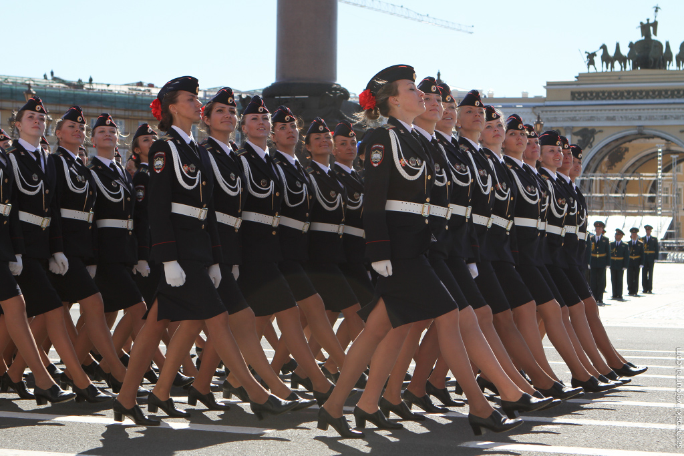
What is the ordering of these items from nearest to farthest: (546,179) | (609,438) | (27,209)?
(609,438) → (27,209) → (546,179)

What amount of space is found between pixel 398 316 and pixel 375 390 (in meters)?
0.45

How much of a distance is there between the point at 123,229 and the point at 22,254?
1.02 m

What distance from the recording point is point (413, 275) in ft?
15.9

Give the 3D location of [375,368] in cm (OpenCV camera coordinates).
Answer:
(18, 75, 490)

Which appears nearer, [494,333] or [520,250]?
[494,333]

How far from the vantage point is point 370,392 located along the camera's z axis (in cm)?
495

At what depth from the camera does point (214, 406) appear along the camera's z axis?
583cm

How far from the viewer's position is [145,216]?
7238 millimetres

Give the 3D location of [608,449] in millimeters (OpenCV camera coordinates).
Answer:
(1327, 1103, 4590)

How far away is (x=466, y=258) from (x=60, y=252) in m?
2.71

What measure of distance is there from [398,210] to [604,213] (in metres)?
49.7

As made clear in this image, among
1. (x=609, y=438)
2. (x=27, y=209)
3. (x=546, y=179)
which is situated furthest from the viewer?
(x=546, y=179)

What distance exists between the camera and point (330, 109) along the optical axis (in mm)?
14891

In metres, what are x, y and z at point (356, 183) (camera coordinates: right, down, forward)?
(0.11, -0.34, 7.14)

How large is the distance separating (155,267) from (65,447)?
2.94 metres

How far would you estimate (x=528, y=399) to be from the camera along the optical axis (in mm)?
4863

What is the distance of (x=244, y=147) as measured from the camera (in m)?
6.02

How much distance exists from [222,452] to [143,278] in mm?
3212

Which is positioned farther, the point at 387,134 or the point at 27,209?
the point at 27,209

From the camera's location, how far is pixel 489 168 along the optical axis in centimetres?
602

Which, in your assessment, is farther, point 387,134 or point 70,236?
point 70,236

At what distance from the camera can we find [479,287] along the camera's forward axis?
5.93 metres
